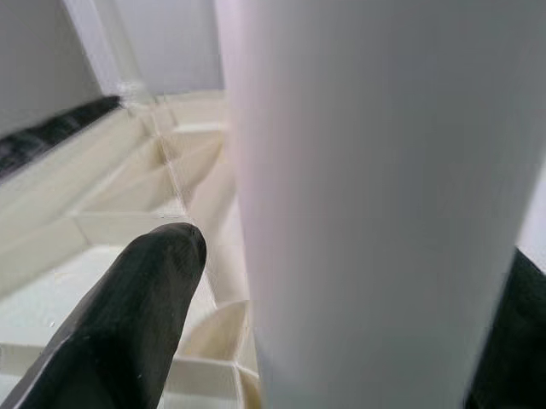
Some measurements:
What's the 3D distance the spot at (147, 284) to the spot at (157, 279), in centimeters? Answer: ~0.3 cm
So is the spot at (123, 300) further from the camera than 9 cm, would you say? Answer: no
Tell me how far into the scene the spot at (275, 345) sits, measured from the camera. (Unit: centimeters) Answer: ~6.9 cm
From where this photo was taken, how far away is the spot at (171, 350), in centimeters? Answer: ~6.8 cm
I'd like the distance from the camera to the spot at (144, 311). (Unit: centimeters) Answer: ~6.1 cm
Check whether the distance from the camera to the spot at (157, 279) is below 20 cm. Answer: yes
